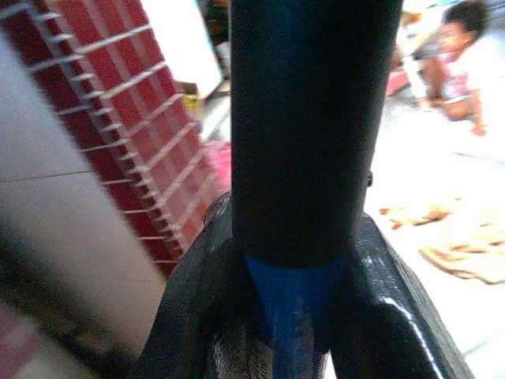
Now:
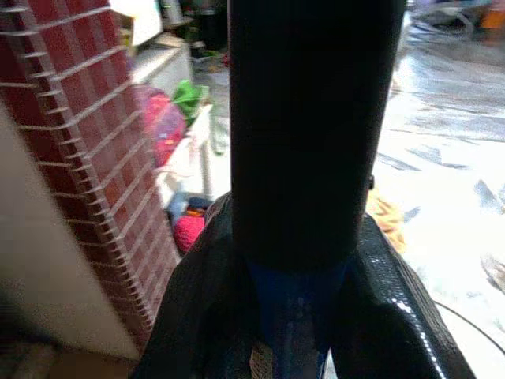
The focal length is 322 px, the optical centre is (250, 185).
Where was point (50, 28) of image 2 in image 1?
[135, 129]
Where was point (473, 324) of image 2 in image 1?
out of view
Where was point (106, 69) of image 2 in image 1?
[180, 147]
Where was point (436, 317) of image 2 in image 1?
on the gripper
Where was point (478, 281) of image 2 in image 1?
out of view
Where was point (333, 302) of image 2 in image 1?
on the gripper
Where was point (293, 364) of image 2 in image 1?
on the gripper
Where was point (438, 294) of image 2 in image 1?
out of view
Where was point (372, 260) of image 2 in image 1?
on the gripper
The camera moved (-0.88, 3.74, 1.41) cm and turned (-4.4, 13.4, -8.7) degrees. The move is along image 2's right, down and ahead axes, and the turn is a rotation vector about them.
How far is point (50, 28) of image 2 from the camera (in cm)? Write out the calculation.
In image 1: (135, 129)
Lens distortion: small
Without the rotation = (135, 129) rotated by (4.4, -13.4, 8.7) degrees = (51, 69)
Disparity in y = 69 - 28 = 41 px
Pixels from centre = 69 - 185 = -116 px
Depth = (focal length × move down - pixels from centre × move ahead) / disparity = (322 × 3.74 - (-116) × 1.41) / 41 = (1204.28 - (-163.56)) / 41 = 1367.84 / 41 = 33.4 cm
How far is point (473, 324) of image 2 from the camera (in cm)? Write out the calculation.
In image 1: out of view, so can't triangulate
Depth ≈ 85.7 cm
